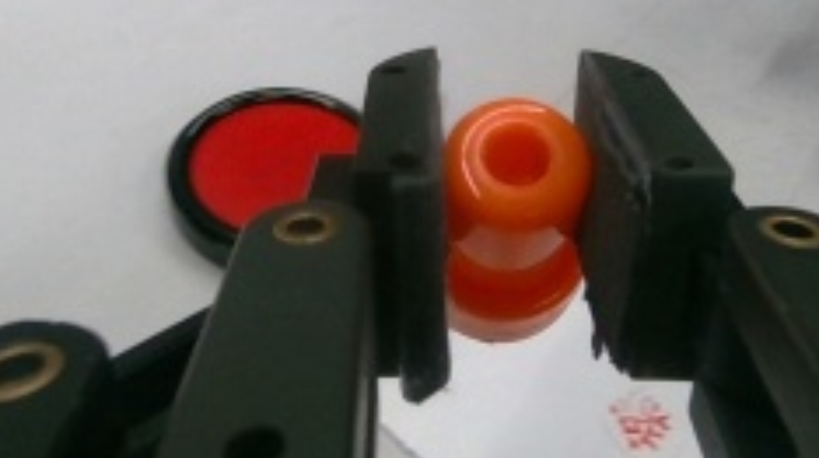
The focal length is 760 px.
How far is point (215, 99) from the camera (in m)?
0.257
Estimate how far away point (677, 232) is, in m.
0.082
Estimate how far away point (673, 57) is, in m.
0.326
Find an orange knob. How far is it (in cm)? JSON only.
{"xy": [519, 169], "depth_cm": 10.2}
